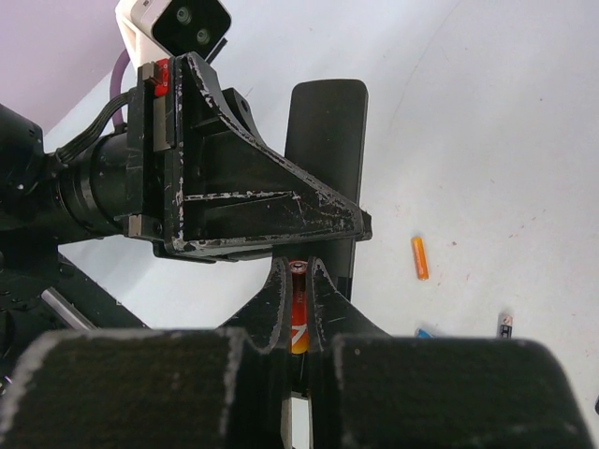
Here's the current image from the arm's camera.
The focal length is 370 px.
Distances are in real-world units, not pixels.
Query: Give me the direct distance from the spot at (316,21) to the spot at (503,137).
Result: 327 mm
Query: Does the spot at (571,85) sit beyond the 760 mm mark from the camera?
Result: no
Query: So which is further, the spot at (316,21) or the spot at (403,187)?
Result: the spot at (316,21)
Query: What distance separates the spot at (296,177) from the camera?
Result: 164 mm
Query: Next: depth of the spot at (503,137) minus depth of the spot at (316,204).
Result: 251 mm
Query: Guess how far the spot at (123,300) is from the lens.
Result: 416 mm
